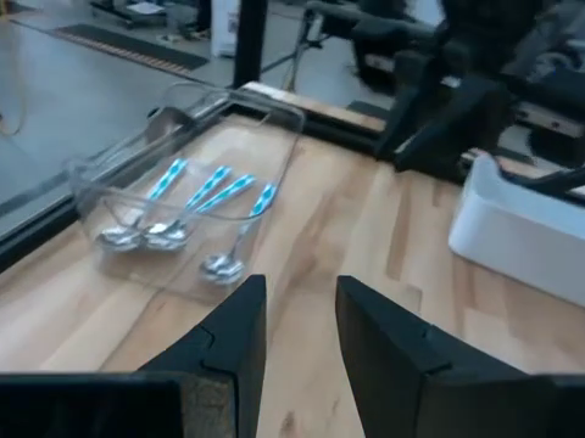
Query: does the tool need to go right to center on the spoon at 221,268
True or false?
Result: False.
Query: Along the approach direction, how far is the spoon at 221,268 past the fingertips? Tell me briefly.
Result: 260mm ahead.
